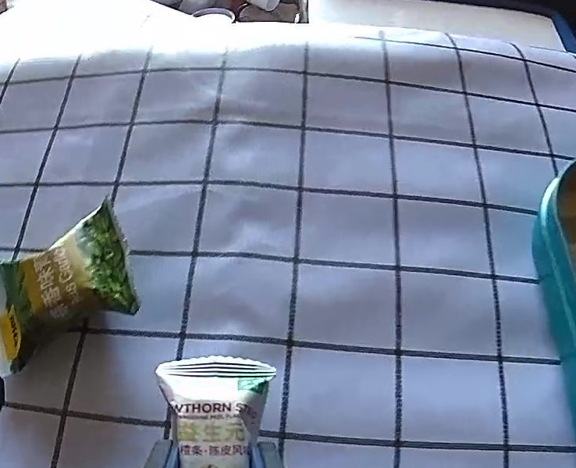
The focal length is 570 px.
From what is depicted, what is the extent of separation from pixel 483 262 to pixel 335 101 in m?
0.106

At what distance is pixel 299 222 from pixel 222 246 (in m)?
0.034

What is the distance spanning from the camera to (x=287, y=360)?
21.4 cm

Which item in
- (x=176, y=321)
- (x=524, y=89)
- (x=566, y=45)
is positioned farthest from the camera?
(x=566, y=45)

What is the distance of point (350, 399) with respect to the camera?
20.5 cm

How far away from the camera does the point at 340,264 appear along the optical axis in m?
0.236

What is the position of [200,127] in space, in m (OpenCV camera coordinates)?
(-0.041, -0.051, 0.274)

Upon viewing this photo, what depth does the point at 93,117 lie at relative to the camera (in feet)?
0.925

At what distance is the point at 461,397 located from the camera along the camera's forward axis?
0.205 metres

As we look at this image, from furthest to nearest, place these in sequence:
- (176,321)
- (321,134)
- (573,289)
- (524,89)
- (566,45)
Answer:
1. (566,45)
2. (524,89)
3. (321,134)
4. (176,321)
5. (573,289)

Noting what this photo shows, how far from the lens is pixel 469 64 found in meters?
0.302

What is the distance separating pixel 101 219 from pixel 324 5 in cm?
81.8

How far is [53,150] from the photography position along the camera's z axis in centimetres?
27.3

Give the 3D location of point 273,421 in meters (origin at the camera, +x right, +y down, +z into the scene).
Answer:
(-0.004, 0.066, 0.200)

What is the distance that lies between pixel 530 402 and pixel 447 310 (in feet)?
0.162

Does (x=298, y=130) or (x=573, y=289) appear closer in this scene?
(x=573, y=289)

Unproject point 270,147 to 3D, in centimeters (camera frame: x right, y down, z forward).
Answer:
(-0.8, -4.0, 26.8)

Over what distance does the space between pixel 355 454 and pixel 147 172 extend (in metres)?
0.154

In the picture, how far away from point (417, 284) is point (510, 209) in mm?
62

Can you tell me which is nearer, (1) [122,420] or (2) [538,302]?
(1) [122,420]

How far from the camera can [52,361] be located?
214 millimetres

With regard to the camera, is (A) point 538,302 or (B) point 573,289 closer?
(B) point 573,289

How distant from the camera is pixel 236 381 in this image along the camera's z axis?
0.147 m
